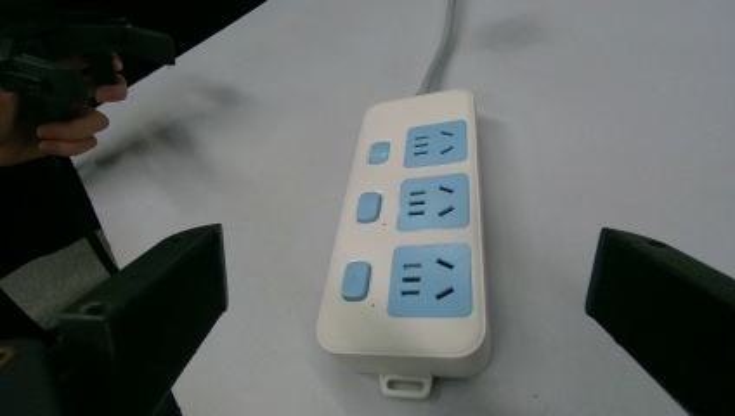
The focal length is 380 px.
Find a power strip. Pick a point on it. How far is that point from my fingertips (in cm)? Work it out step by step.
Where the fingertips would meet: pixel (396, 229), depth ≈ 11.2 cm
Power strip: pixel (416, 234), depth ≈ 17.5 cm
Forward = object depth - fingertip depth = 17.5 - 11.2 = 6.3 cm
Right of the fingertips ≈ 1.4 cm
Down from the fingertips ≈ 0.6 cm
Distance = √(forward² + right² + down²) = √(6.3² + 1.4² + 0.6²) = 6.5 cm
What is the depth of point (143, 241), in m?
0.287
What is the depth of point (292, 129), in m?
0.321
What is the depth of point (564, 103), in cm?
23.8
